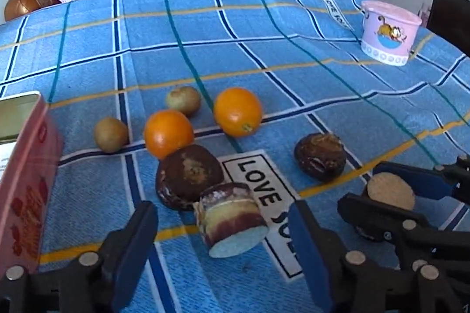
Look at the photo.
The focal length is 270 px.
The orange at (236, 108) is roughly four centimetres across.
The distance from the camera to the tangerine at (168, 131) is seventeen centimetres.
